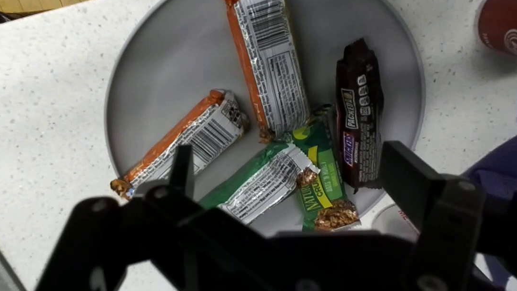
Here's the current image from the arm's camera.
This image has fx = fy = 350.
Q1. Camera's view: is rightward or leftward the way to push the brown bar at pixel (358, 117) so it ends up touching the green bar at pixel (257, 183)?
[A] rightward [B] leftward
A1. B

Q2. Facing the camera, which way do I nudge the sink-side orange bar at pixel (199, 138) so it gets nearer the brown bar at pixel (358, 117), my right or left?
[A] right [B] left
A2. B

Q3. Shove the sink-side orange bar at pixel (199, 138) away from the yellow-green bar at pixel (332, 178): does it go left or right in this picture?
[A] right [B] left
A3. B

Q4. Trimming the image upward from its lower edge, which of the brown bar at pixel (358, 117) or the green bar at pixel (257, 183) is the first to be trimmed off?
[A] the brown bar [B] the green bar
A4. B

